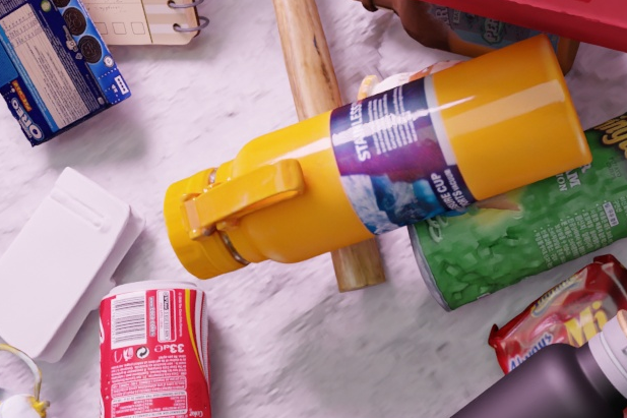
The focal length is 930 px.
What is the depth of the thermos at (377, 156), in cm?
51.5
